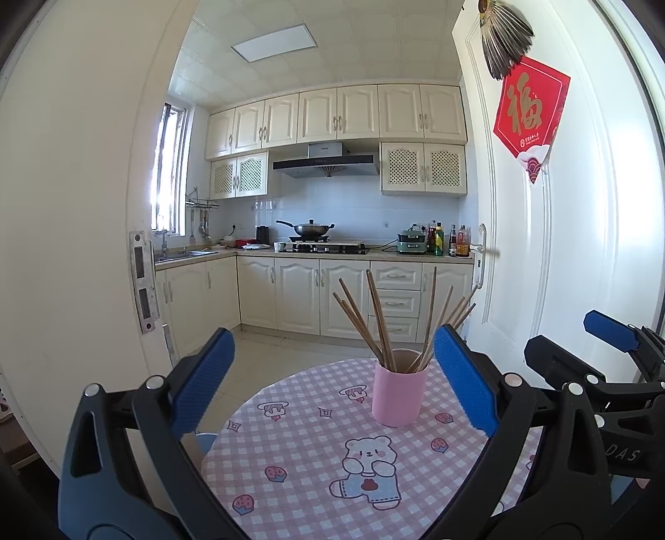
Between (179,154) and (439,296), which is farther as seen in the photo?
(179,154)

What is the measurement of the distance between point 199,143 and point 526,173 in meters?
2.776

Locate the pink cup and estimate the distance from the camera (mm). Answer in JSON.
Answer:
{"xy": [399, 395], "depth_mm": 318}

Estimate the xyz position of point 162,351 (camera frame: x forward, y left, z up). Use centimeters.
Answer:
(30.9, 26.4, -14.7)

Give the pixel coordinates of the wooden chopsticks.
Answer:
[376,320]

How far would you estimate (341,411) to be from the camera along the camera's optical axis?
370 millimetres

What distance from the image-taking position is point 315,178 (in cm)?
250.7

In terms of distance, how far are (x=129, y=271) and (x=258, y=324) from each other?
7.007ft

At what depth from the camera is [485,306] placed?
0.819 m

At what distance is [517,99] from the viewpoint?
49.6 cm

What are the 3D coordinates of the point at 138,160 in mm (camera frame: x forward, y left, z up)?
(249, 260, 127)

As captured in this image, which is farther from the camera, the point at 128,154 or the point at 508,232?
the point at 508,232

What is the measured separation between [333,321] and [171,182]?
2.039 meters

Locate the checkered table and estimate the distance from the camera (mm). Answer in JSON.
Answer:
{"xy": [299, 436], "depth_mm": 307}

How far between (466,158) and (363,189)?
1022 mm

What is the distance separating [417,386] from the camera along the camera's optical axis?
31.8 cm

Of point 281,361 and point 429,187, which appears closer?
point 281,361

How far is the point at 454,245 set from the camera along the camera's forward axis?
1887 millimetres

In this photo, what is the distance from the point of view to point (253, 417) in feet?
1.116

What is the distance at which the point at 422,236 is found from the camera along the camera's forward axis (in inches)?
76.96
